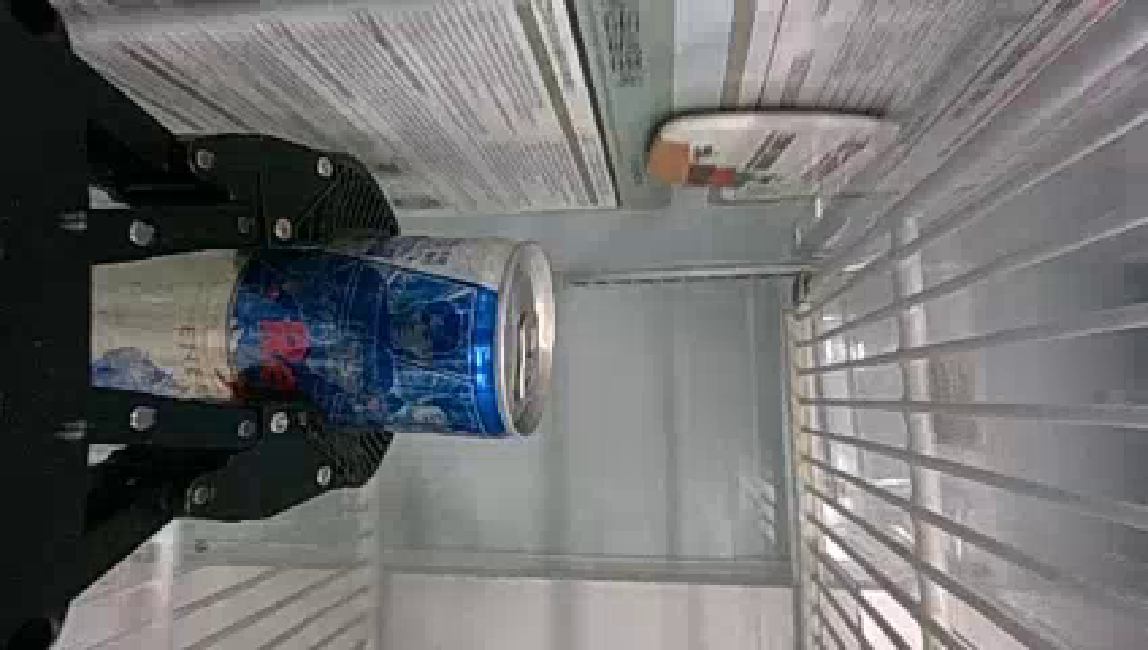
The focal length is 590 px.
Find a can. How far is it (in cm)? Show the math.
Position in the image: (396, 329)
Edge pixels: (320, 408), (326, 251)
Apparent span = sqrt((326 - 320)**2 + (408 - 251)**2) = 157 px
True span ~ 3.8 cm
Depth = focal length * true span / apparent span = 590 * 3.8 / 157 = 14.3 cm
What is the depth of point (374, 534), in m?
0.394
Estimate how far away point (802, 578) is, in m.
0.339
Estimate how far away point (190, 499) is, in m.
0.110
